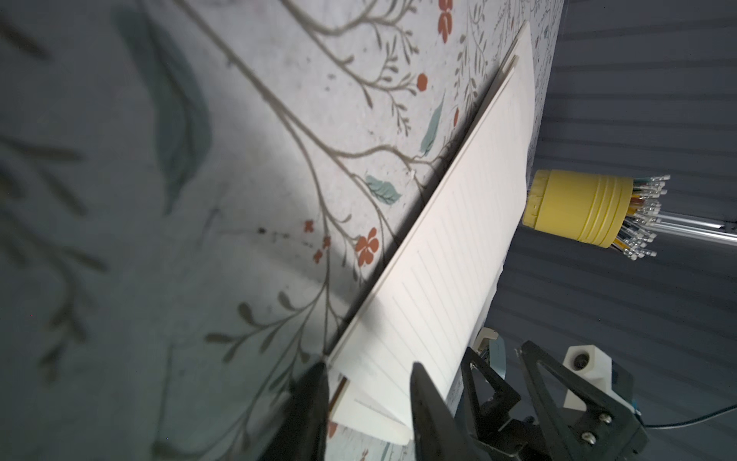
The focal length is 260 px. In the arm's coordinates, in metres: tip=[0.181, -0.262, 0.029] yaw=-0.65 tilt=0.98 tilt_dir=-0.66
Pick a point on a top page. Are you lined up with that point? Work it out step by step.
Top page: at (459, 224)
Where the gripper would land if lowered straight down: (347, 362)
Gap right in the picture: about 0.092 m
Gap up in the picture: about 0.021 m
Picture right, in the arm's axes = (cos(yaw), sin(yaw)) = (cos(-0.65), sin(-0.65)) = (0.796, -0.605)
Picture up, in the arm's axes = (-sin(yaw), cos(yaw)) = (0.605, 0.796)
Move = gap right * picture right + gap up * picture up = 0.092 * (0.796, -0.605) + 0.021 * (0.605, 0.796) = (0.086, -0.039) m
Target = tip + move = (0.181, -0.262) + (0.086, -0.039) = (0.267, -0.301) m
Distance to move = sqrt(0.086^2 + (-0.039)^2) = 0.094 m
Lined up (within 0.02 m)? 0.094 >= 0.02, so no
